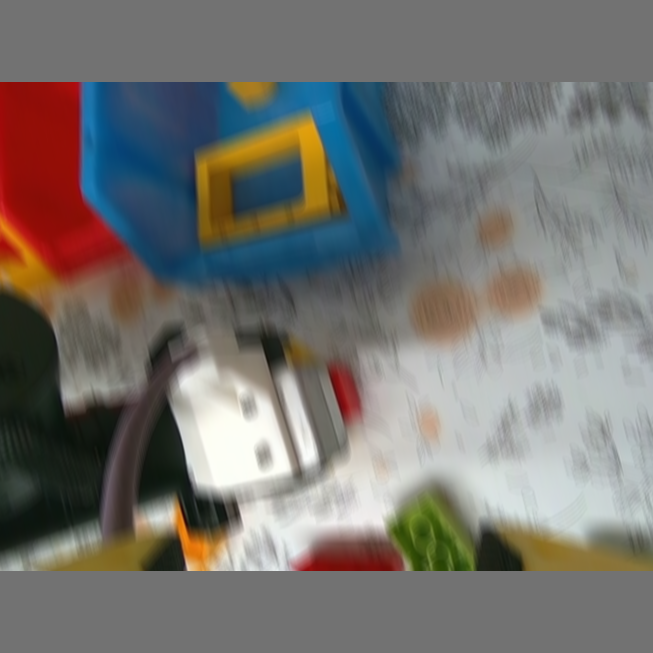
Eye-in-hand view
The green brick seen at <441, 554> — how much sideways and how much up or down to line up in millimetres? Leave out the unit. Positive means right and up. [64, -128]
